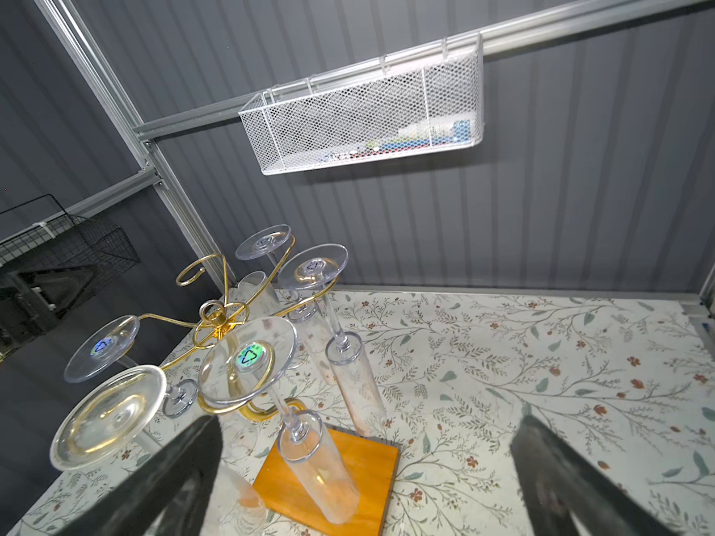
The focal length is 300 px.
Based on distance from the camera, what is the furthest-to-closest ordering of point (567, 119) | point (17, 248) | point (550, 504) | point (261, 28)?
point (17, 248), point (261, 28), point (567, 119), point (550, 504)

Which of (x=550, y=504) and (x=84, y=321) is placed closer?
(x=550, y=504)

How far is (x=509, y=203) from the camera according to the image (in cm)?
56.9

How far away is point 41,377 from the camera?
64.1cm

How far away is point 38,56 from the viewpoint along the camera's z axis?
2.050 ft

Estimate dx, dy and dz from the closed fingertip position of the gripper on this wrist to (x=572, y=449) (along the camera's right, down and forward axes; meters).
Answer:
(0.051, -0.006, -0.022)

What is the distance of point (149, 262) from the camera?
82.5 centimetres

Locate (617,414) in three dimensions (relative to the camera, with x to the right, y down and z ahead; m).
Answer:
(0.374, 0.197, 0.422)

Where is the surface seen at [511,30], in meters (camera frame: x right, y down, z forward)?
(0.217, -0.313, 0.407)

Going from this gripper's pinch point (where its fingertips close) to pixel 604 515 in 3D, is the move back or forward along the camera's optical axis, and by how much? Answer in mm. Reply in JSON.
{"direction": "back", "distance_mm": 37}

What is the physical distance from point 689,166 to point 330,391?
68.9 cm

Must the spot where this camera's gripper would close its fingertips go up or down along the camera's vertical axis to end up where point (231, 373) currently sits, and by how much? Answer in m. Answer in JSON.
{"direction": "down", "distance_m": 0.020}

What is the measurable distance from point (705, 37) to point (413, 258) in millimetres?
541

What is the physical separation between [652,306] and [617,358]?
5.54 inches

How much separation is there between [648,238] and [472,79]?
1.447 ft

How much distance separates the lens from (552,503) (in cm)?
7.9

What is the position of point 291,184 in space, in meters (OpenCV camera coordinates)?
(-0.159, -0.189, 0.724)

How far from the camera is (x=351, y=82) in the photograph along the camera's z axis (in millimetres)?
517

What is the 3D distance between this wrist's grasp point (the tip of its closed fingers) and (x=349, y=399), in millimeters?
301

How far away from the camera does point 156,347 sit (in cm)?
84.3

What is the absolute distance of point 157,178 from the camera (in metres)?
0.821

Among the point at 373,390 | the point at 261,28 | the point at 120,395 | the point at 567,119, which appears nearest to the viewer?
the point at 120,395

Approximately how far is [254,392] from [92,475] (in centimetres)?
67.2

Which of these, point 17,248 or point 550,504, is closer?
point 550,504

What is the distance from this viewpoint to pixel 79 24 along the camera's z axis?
65.6cm

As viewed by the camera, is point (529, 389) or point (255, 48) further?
point (255, 48)

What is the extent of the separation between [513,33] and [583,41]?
95mm
